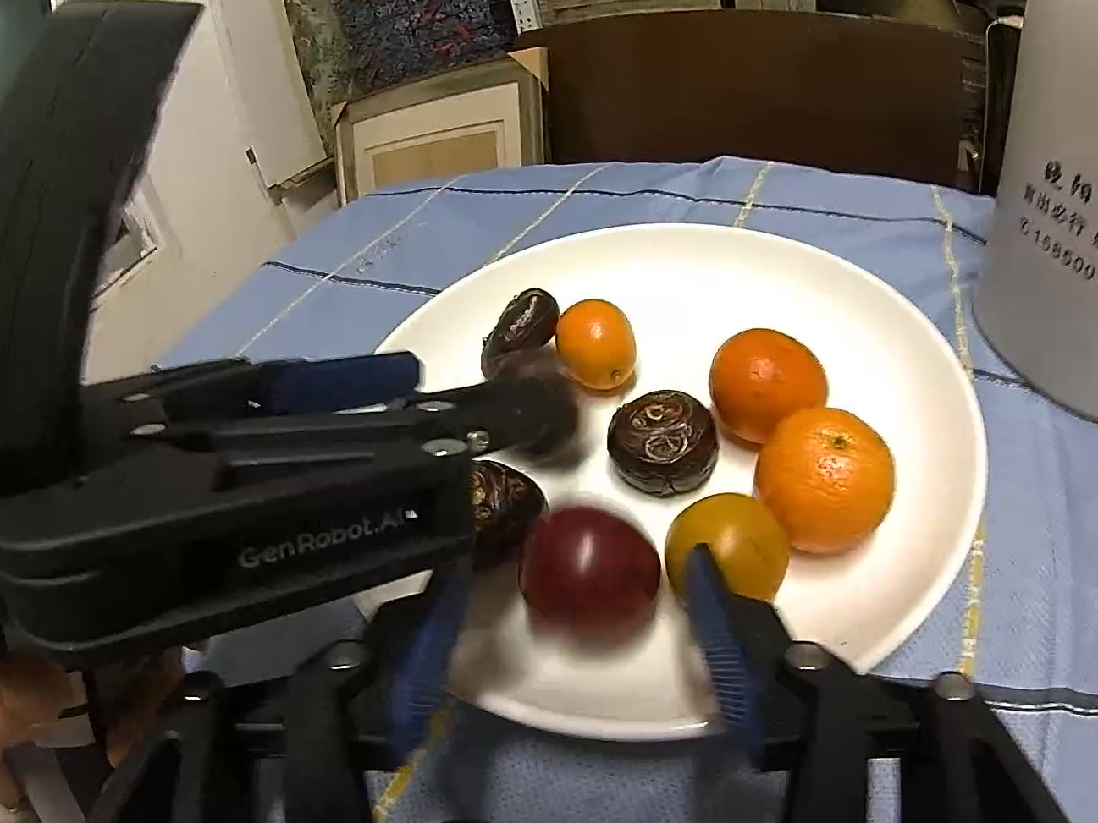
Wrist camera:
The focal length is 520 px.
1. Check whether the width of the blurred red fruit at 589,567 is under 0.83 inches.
no
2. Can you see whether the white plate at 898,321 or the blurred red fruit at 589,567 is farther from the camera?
the white plate
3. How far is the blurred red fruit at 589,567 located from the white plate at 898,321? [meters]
0.174 meters
